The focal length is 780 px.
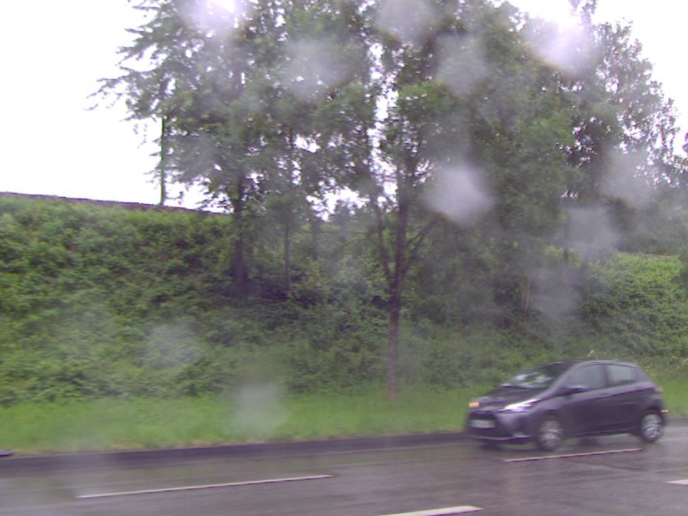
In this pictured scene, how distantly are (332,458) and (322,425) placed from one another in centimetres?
63

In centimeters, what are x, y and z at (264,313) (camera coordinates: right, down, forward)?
(-251, 170, 2449)

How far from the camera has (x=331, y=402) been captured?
17.5 meters

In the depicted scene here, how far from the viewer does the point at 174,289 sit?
24.6 metres

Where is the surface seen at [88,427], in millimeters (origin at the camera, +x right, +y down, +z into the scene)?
(-4136, 2646, 12527)

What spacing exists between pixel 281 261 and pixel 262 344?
432 centimetres

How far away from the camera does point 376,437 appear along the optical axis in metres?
14.2

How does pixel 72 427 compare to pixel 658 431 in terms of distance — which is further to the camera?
pixel 658 431

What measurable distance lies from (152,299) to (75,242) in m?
3.65

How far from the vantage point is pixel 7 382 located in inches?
670

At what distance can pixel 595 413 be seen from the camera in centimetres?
1344

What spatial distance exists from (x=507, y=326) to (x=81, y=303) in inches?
608

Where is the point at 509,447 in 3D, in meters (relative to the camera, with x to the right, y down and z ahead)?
(2.83, 3.12, 13.24)

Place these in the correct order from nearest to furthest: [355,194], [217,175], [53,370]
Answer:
[53,370]
[355,194]
[217,175]

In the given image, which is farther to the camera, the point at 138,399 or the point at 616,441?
the point at 138,399

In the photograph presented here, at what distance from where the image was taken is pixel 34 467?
11334mm

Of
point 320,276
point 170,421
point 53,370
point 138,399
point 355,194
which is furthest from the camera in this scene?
point 320,276

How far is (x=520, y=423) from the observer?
13558mm

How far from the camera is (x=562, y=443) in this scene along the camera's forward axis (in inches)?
523

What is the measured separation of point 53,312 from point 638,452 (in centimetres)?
1583

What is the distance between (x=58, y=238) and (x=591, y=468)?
19953mm

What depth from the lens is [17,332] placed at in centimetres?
1968
